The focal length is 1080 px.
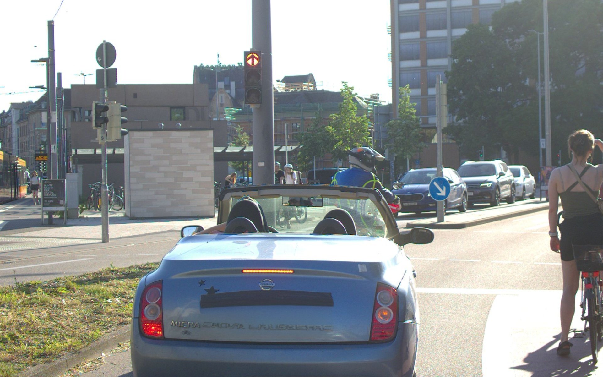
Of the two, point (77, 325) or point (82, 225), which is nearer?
point (77, 325)

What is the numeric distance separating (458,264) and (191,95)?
5669 centimetres

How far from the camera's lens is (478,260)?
17647mm

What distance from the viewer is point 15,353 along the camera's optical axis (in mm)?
8196

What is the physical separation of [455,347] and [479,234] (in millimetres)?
14863

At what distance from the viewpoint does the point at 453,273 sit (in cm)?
1558

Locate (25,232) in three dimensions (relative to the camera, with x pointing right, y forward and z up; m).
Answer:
(-6.91, 27.09, -1.20)

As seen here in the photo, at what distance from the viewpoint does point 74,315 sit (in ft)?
32.9

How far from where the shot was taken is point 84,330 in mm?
9361

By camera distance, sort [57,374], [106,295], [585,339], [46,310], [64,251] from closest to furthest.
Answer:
[57,374]
[585,339]
[46,310]
[106,295]
[64,251]

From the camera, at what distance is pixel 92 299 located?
1127cm

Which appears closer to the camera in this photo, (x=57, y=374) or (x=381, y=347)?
(x=381, y=347)

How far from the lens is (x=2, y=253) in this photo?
2135 cm

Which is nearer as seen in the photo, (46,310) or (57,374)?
(57,374)

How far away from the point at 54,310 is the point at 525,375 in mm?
4689

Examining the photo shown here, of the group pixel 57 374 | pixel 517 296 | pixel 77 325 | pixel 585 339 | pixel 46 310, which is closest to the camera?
pixel 57 374

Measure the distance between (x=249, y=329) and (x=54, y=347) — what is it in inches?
121

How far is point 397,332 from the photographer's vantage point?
5.75 meters

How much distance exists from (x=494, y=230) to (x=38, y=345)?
57.2 ft

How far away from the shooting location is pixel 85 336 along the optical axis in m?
9.04

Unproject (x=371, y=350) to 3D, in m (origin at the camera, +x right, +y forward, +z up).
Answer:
(0.38, 5.72, -0.88)

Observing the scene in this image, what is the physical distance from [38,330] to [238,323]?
13.0ft

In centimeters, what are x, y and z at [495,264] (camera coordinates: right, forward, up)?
(308, 1694, -125)
